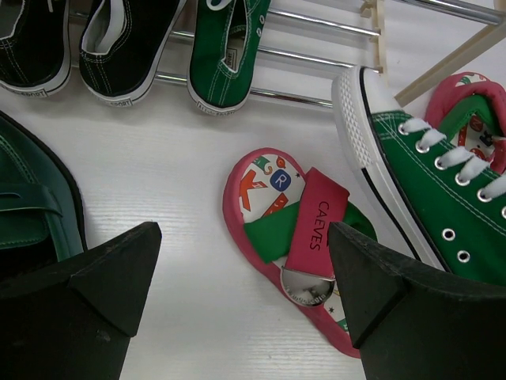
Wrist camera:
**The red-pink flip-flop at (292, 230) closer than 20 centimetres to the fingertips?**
yes

